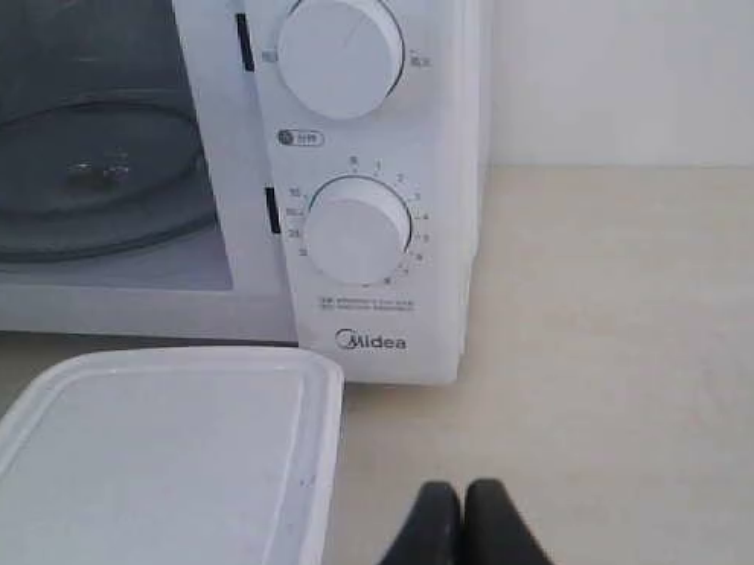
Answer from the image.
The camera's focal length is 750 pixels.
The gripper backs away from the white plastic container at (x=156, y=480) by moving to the right.
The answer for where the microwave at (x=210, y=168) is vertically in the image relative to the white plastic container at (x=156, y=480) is up.
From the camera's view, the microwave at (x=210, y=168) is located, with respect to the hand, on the left.
